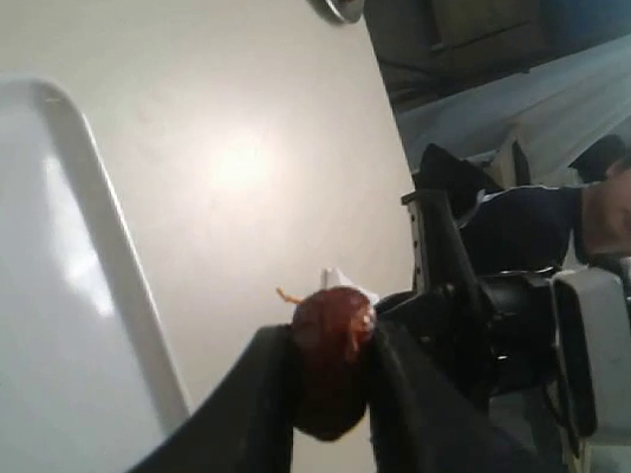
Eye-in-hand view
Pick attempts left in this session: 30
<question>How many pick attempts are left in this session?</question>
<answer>There are 30 pick attempts left in this session.</answer>
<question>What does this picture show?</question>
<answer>A gripper's dark fingers are around a shiny reddish object above a pale table with a white tray on the left, and there is black and white equipment on the right.</answer>
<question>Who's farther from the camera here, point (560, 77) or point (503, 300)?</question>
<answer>Point (560, 77).</answer>
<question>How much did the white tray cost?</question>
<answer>The photo can't show what the tray cost.</answer>
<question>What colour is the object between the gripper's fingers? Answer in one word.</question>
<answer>Red</answer>
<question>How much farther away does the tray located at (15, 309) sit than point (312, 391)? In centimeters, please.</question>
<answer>Roughly 18.6 centimeters.</answer>
